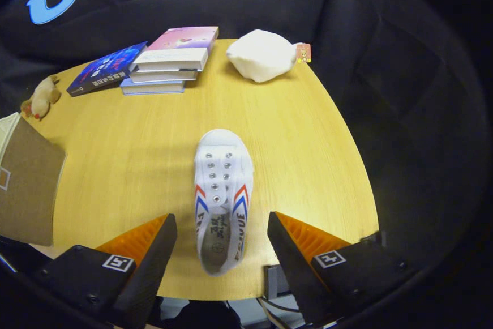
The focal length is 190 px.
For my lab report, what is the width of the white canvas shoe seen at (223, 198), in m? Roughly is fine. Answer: 0.07m
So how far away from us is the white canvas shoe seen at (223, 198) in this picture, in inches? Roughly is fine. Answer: Approximately 9in.
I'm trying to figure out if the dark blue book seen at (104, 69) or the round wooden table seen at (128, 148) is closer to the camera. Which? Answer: The round wooden table, by the look of it.
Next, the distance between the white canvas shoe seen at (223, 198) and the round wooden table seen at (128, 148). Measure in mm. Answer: I get 224mm.
